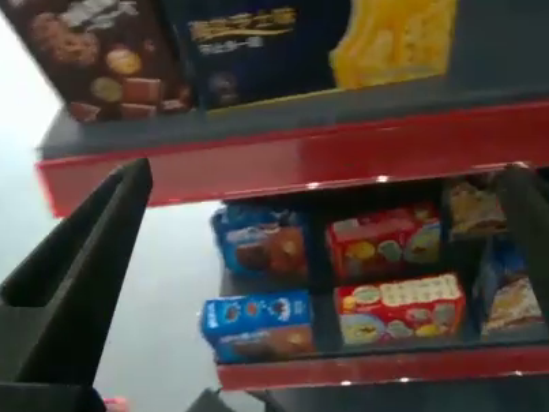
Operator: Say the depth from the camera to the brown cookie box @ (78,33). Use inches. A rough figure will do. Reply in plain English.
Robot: Close to 9 inches.
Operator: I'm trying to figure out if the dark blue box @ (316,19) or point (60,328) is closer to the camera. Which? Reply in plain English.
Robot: That's point (60,328).
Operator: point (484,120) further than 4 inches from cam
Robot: Yes
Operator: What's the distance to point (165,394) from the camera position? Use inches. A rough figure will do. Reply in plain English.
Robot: About 41 inches.
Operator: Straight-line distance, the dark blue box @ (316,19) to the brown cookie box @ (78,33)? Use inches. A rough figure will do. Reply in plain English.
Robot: That's roughly 5 inches.
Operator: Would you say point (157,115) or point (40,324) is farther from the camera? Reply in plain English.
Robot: Point (157,115) is farther.
